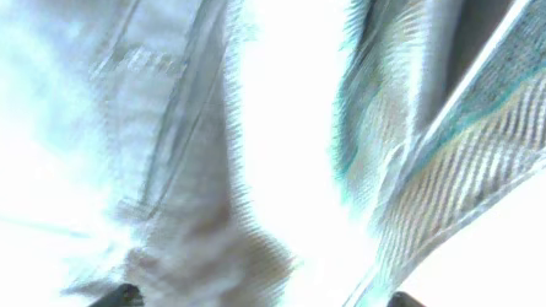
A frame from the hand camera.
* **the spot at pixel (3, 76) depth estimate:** 6.9 in
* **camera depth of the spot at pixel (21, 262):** 9.7 in
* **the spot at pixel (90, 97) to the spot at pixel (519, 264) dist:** 11.9 in
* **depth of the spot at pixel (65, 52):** 6.7 in
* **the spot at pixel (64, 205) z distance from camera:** 8.6 in
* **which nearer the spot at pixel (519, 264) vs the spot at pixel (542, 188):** the spot at pixel (542, 188)
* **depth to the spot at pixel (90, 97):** 7.2 in
